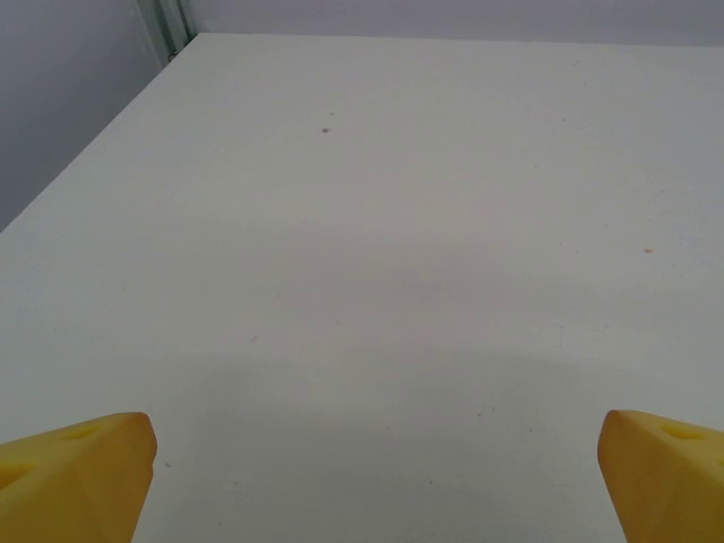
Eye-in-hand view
### The point at [617, 204] vs the point at [473, 345]: is the first one nearer the camera? Answer yes or no.
No.

### What distance separates the point at [558, 332] from the camera? No need to be exact.
18 cm.

### what is distance of the point at [720, 302] to the camera
No need to be exact.
19 cm.

### the depth at the point at [253, 231]? No need to be exact.
22 cm.

### Please compute the straight-line distance between the point at [720, 302] and the point at [558, 332]. No need to be exact.
8 cm.

